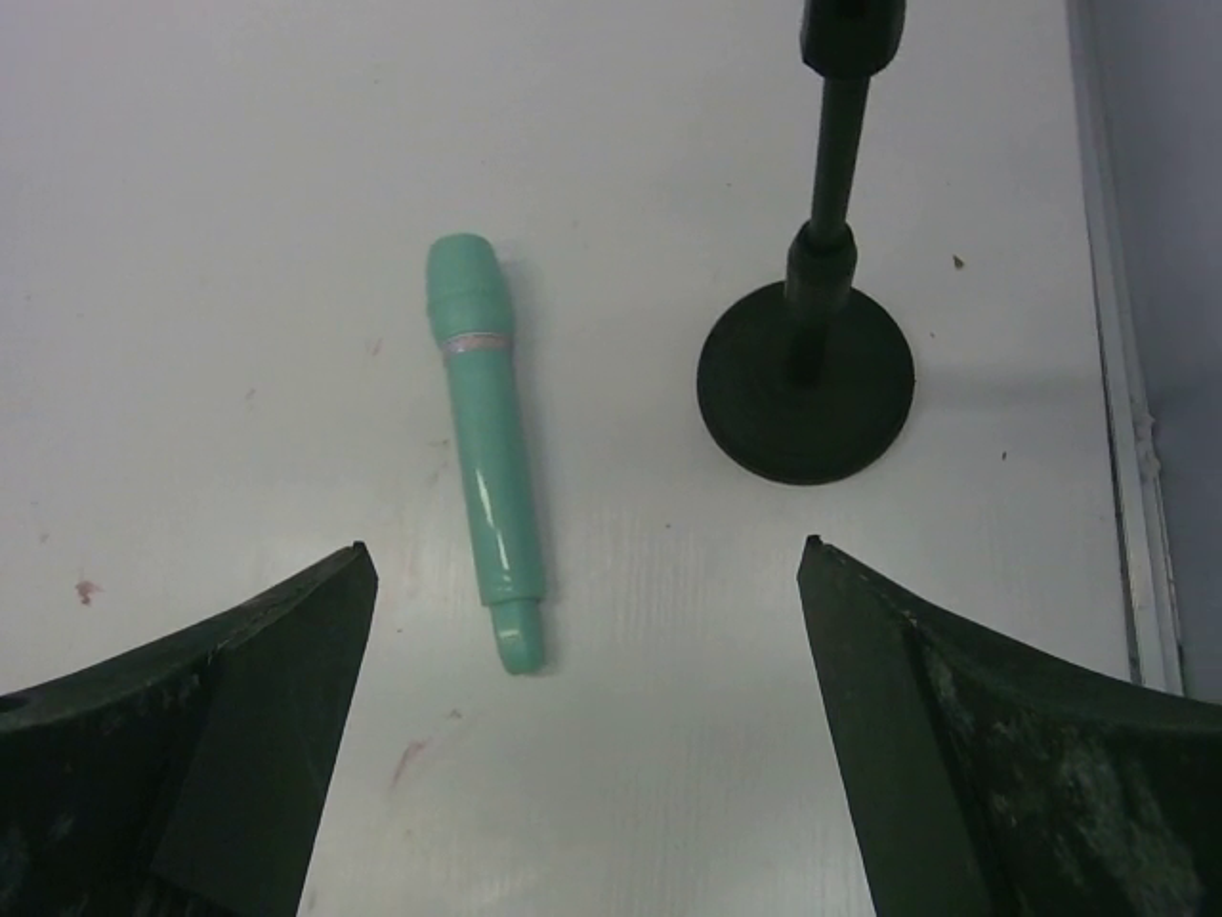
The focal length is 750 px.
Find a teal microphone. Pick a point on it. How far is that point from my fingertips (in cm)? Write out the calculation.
Where the fingertips would meet: pixel (585, 562), depth ≈ 14.9 cm
Teal microphone: pixel (468, 295), depth ≈ 39.7 cm
Forward = object depth - fingertip depth = 39.7 - 14.9 = 24.8 cm
Right of the fingertips ≈ -7.2 cm
Down from the fingertips ≈ -10.8 cm
Straight-line distance = √(forward² + right² + down²) = √(24.8² + (-7.2)² + (-10.8)²) = 28.0 cm
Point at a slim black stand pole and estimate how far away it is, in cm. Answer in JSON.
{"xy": [804, 381], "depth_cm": 37.7}
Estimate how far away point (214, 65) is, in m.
0.53
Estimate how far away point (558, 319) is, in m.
0.43
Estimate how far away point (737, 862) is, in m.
0.35
